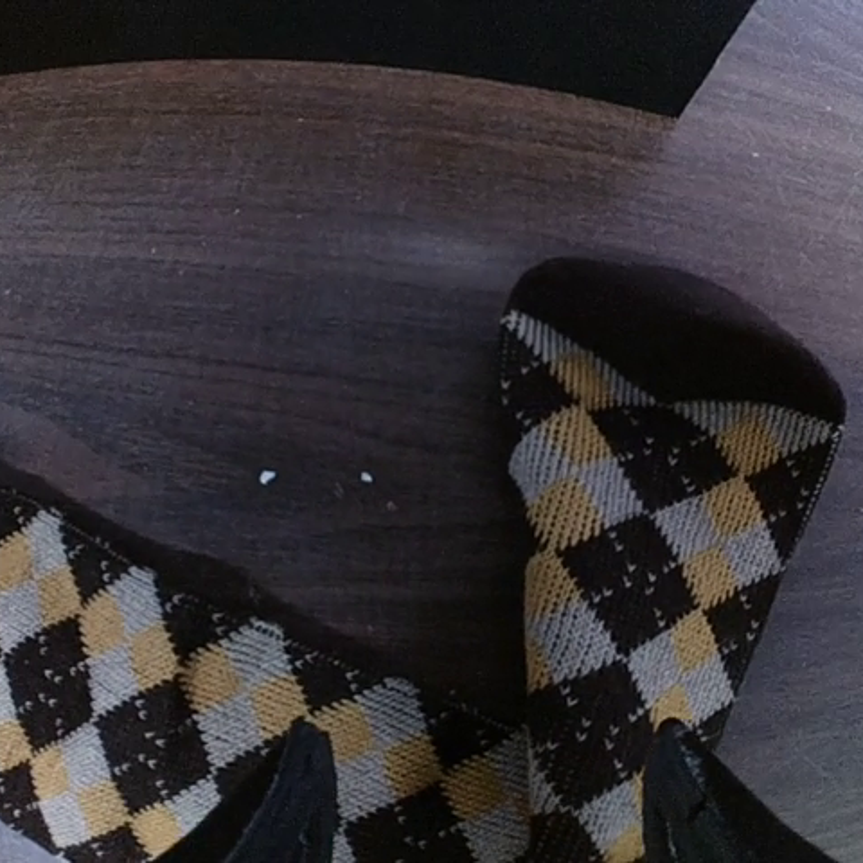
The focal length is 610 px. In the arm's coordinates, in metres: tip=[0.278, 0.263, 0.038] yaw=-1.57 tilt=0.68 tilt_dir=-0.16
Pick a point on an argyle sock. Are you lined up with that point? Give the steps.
Argyle sock: pixel (678, 423)
Spot straight below the gripper: (472, 721)
Error right in the image: about 0.047 m
Error up in the image: about 0.063 m
Image right, in the arm's axes = (cos(yaw), sin(yaw)) = (cos(-1.57), sin(-1.57)) = (0.001, -1.000)
Image up, in the arm's axes = (-sin(yaw), cos(yaw)) = (1.000, 0.001)
Move = error right * image right + error up * image up = 0.047 * (0.001, -1.000) + 0.063 * (1.000, 0.001) = (0.063, -0.047) m
New position = tip + move = (0.278, 0.263) + (0.063, -0.047) = (0.341, 0.216) m
Distance to move = sqrt(0.063^2 + (-0.047)^2) = 0.079 m
Lined up (within 0.02 m)? 0.079 >= 0.02, so no
